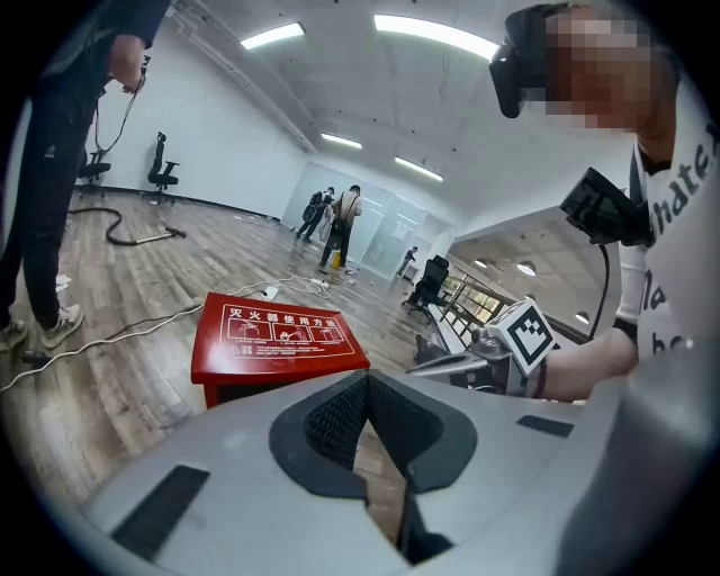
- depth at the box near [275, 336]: 31 cm.
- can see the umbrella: False.
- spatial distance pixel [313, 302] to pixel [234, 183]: 425 cm.
